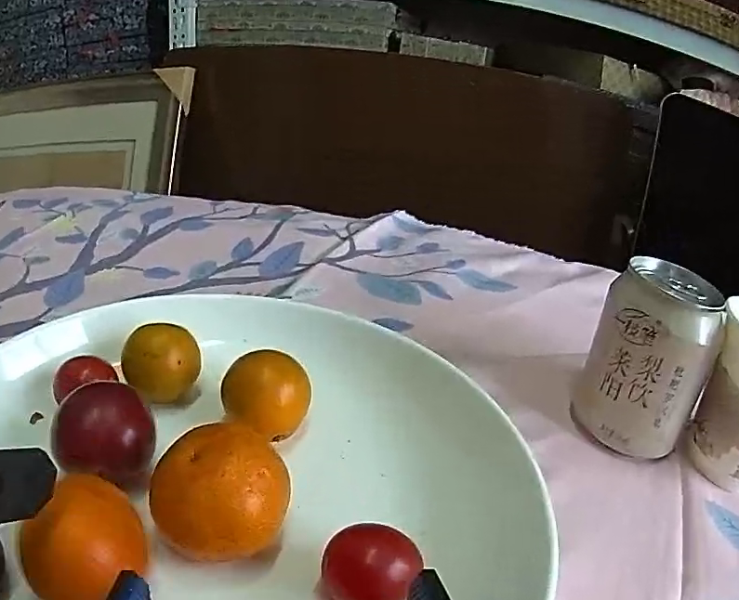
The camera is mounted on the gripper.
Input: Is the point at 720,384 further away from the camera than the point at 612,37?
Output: No.
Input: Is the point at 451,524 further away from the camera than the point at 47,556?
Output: Yes.
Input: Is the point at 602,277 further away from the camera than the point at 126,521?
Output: Yes.
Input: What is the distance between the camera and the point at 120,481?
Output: 18.5 centimeters.
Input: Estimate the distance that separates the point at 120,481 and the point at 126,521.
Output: 4.8 centimeters.
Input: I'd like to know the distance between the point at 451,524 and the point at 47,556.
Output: 14.0 centimeters.
